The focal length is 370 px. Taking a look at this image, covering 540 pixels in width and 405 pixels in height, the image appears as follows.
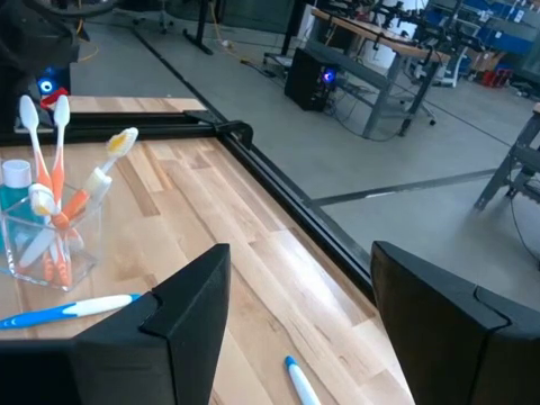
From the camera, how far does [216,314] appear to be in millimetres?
88

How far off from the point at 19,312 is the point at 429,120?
4.617m

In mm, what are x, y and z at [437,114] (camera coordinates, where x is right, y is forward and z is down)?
(2090, 4530, -1107)

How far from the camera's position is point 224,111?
3.093 meters

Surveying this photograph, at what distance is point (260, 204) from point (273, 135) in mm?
2451

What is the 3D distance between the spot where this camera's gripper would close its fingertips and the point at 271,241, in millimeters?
398

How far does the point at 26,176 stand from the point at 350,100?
3814 mm

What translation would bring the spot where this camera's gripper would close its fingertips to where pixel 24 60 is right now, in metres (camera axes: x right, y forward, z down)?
(-0.205, 0.176, -0.129)

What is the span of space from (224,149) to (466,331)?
2.118 feet

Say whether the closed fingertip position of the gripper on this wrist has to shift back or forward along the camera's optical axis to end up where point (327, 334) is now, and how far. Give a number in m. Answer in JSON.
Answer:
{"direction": "forward", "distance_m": 0.290}

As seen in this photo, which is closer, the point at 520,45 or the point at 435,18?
the point at 435,18

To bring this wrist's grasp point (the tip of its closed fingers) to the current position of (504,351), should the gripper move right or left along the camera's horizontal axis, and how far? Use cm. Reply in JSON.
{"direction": "right", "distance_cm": 2.7}

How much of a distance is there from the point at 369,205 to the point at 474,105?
12.086ft

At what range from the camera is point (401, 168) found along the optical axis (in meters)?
3.041

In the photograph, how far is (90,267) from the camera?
39.1cm

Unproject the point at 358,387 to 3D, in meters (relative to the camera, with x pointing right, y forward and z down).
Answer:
(0.086, 0.356, 0.180)

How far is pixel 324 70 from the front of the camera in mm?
3419

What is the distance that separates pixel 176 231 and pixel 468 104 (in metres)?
5.523

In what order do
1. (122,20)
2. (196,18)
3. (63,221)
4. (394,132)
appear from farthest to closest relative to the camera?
(196,18), (122,20), (394,132), (63,221)

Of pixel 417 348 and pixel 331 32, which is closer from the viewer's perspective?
pixel 417 348

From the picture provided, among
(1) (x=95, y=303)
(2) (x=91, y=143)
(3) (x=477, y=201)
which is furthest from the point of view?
(3) (x=477, y=201)

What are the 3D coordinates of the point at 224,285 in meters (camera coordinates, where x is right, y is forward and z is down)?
(-0.012, 0.095, 0.021)

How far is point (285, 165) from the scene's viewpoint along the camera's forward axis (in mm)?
2562

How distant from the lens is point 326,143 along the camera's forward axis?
10.148 ft

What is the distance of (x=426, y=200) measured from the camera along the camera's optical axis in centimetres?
268.5

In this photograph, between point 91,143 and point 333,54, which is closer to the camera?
point 91,143

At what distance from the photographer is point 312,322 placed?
16.04 inches
